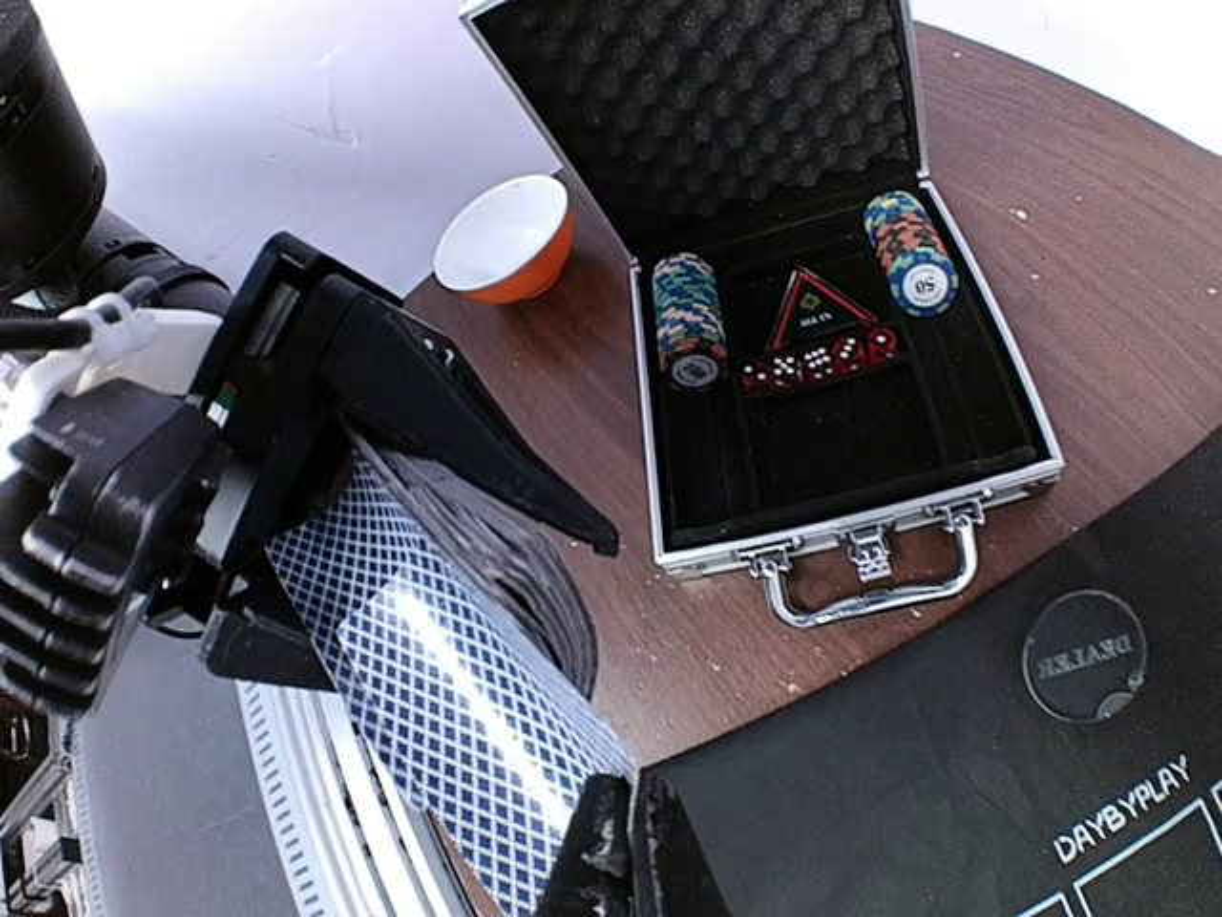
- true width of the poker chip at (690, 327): 3.6cm.
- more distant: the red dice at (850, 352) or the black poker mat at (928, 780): The red dice.
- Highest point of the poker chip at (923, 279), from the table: 4.4cm.
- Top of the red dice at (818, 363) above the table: 2.2cm.
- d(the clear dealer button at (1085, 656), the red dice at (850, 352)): 19.9cm.
